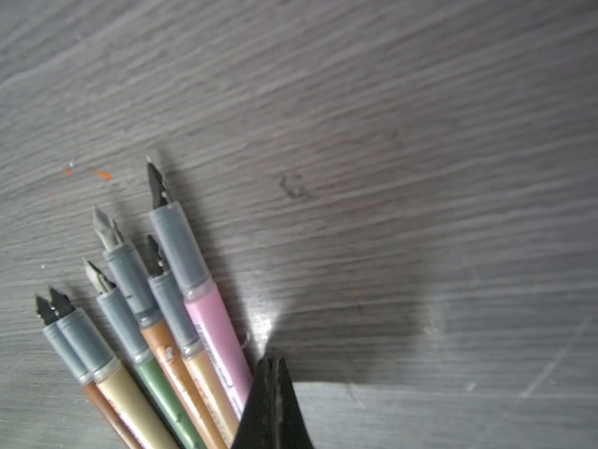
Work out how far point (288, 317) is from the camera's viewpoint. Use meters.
0.087 meters
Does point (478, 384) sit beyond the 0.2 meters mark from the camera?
no
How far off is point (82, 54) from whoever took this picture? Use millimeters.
73 millimeters
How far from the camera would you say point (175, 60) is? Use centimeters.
7.0 centimeters
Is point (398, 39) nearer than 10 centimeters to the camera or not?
yes
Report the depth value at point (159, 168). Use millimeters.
80 millimeters
